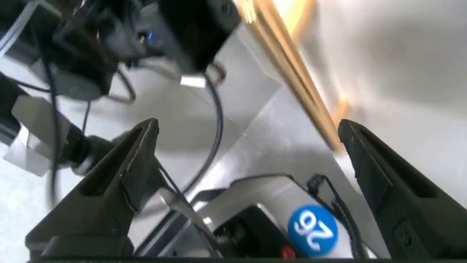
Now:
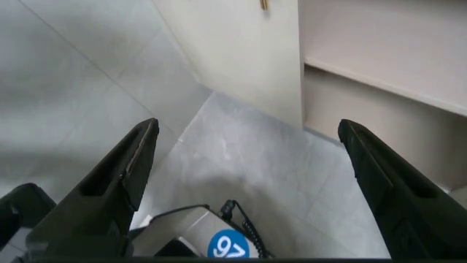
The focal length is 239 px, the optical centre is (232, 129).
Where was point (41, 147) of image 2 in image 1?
[111, 137]
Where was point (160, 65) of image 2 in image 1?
[221, 56]
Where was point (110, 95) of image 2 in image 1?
[170, 89]
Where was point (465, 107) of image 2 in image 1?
out of view
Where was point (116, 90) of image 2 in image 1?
[175, 85]
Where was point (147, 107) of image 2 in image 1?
[207, 99]
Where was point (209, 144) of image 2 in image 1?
[272, 140]
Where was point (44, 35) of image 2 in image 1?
hidden
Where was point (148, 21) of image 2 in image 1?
hidden
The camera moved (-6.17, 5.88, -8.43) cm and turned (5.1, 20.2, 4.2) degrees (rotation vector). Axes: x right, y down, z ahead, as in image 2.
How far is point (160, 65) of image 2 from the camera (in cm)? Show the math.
Match in image 1: (221, 56)
Lens distortion: small
With the camera's turn undone = (221, 56) rotated by (-5.1, -20.2, -4.2) degrees = (128, 78)
Shift in x = 128 - 160 = -32 px
Pixels from centre = 128 - 232 = -104 px
Depth = (focal length * move right - pixels from centre * move ahead) / shift = (239 * (-6.17) - (-104) * (-8.43)) / (-32) = (-1474.63 - 876.72) / (-32) = -2351.35 / (-32) = 73.5 cm
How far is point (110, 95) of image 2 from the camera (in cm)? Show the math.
Match in image 1: (170, 89)
Lens distortion: small
With the camera's turn undone = (170, 89) rotated by (-5.1, -20.2, -4.2) degrees = (65, 115)
Shift in x = 65 - 110 = -45 px
Pixels from centre = 65 - 232 = -167 px
Depth = (focal length * move right - pixels from centre * move ahead) / shift = (239 * (-6.17) - (-167) * (-8.43)) / (-45) = (-1474.63 - 1407.81) / (-45) = -2882.44 / (-45) = 64.1 cm
